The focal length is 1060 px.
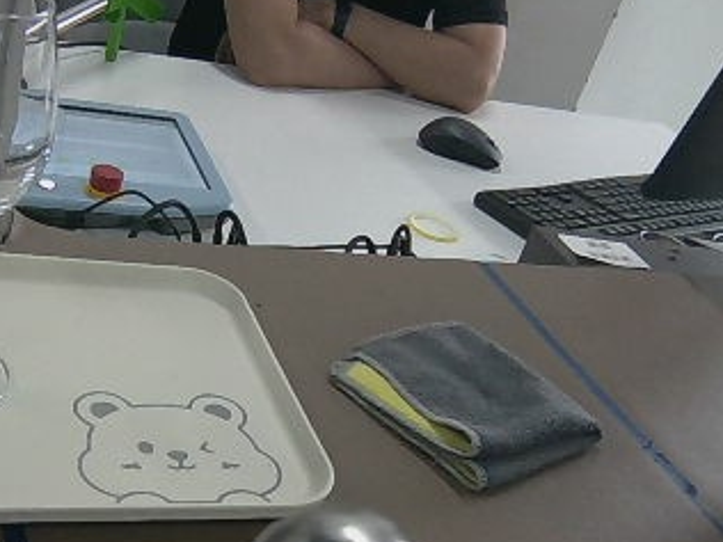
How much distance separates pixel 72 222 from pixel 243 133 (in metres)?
0.378

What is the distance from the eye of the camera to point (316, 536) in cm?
11.9

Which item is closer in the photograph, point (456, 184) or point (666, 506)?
point (666, 506)

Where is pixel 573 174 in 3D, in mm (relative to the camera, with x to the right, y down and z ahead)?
(275, -124, 1449)

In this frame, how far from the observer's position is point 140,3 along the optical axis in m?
1.332

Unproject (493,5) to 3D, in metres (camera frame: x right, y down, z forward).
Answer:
(0.184, -0.375, 1.579)

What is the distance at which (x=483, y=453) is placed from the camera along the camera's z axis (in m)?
0.572

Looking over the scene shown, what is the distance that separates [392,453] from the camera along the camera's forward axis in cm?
57.8

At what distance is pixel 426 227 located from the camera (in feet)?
3.785

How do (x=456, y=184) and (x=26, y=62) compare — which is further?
(x=456, y=184)

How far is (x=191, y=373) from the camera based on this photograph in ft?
1.905

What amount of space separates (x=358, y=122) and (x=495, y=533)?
2.994 ft

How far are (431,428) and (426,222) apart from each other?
0.594m

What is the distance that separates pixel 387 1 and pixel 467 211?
494 millimetres

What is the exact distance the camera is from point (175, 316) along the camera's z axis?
629 mm

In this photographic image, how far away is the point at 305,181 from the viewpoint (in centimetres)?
117.2

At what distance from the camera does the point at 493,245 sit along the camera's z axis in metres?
1.164

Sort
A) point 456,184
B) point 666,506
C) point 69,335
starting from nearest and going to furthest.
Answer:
1. point 69,335
2. point 666,506
3. point 456,184

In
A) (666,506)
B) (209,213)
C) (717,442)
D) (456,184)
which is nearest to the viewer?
(666,506)

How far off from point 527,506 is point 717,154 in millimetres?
541

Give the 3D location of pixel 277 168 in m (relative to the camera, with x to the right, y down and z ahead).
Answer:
(-0.092, -0.113, 1.181)

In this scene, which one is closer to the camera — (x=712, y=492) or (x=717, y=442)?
(x=712, y=492)

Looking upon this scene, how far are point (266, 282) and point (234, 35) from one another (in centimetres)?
79.0
